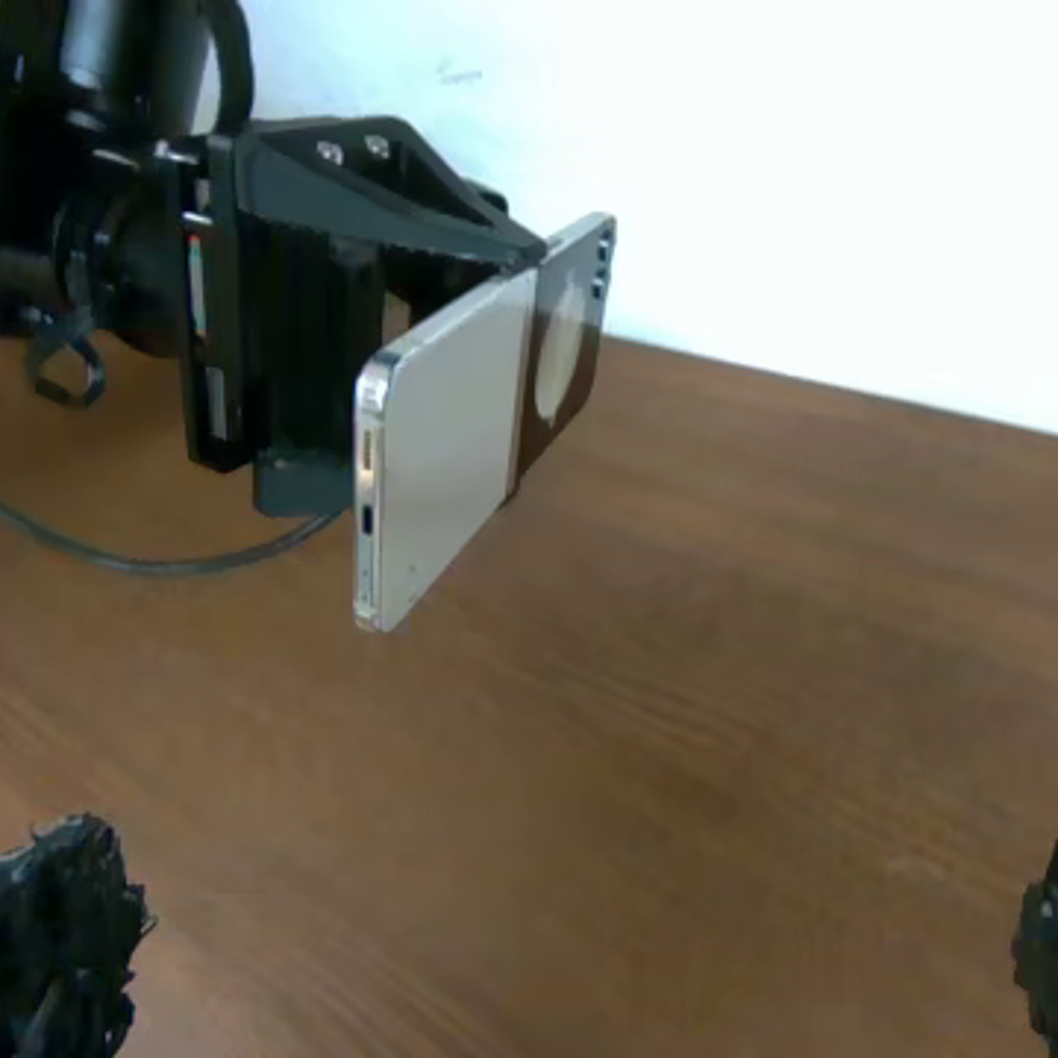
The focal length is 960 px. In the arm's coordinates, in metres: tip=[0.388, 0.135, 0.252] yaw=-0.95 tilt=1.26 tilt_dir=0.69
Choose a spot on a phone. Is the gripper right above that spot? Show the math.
Phone: pixel (477, 383)
Where the gripper would land: below the picture
Offset right in the picture ≈ -0.039 m
Offset up in the picture ≈ 0.158 m
Picture right, in the arm's axes = (cos(yaw), sin(yaw)) = (cos(-0.95), sin(-0.95)) = (0.582, -0.813)
Picture up, in the arm's axes = (-sin(yaw), cos(yaw)) = (0.813, 0.582)
Move = offset right × picture right + offset up × picture up = -0.039 × (0.582, -0.813) + 0.158 × (0.813, 0.582) = (0.106, 0.124) m
Goal = tip + move = (0.388, 0.135) + (0.106, 0.124) = (0.494, 0.259) m
Length of the move = √(0.106² + 0.124²) = 0.163 m
Lined up (within 0.02 m)? 0.163 ≥ 0.02, so no
